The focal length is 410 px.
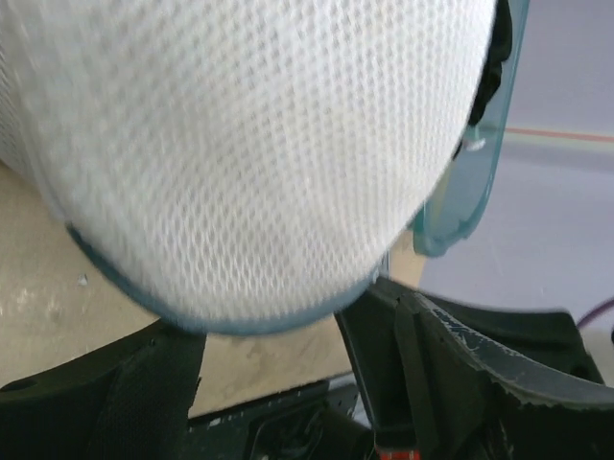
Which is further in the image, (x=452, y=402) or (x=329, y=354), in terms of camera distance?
(x=329, y=354)

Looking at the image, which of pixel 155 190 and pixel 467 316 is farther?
pixel 467 316

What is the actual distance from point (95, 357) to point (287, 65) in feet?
0.25

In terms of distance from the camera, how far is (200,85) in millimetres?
74

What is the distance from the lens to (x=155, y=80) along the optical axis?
0.236 ft

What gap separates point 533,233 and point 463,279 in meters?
0.12

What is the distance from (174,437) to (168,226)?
62 mm

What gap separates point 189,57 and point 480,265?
63.5 cm

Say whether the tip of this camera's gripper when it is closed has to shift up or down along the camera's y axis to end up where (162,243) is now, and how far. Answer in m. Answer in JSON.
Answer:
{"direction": "up", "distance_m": 0.024}

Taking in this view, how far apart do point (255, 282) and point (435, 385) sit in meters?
0.06

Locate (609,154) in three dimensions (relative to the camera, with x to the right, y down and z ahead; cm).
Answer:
(43.1, -10.7, 55.8)

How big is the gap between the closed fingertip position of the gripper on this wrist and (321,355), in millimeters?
304

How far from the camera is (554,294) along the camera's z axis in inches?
22.35

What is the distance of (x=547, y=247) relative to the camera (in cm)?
58.3

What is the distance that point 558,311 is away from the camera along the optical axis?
0.19 metres

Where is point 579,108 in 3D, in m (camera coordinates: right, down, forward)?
(0.406, -0.180, 0.587)

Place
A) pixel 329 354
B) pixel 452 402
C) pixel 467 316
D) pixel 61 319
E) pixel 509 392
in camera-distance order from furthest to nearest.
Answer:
pixel 329 354, pixel 61 319, pixel 467 316, pixel 452 402, pixel 509 392

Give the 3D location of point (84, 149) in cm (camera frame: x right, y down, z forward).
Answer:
(-3.9, -1.4, 7.4)

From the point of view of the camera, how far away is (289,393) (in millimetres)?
396

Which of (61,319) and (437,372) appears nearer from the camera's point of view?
(437,372)

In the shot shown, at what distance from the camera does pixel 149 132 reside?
0.08 m

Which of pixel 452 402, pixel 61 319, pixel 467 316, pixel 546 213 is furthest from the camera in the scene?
pixel 546 213

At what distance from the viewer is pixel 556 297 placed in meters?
0.57

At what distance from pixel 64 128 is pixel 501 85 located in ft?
1.72

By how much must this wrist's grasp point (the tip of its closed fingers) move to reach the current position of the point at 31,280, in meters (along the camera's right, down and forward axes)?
(-0.126, -0.004, 0.044)

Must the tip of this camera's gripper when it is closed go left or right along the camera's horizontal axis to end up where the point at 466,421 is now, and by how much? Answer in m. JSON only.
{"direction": "right", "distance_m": 0.033}

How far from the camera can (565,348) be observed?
176 mm
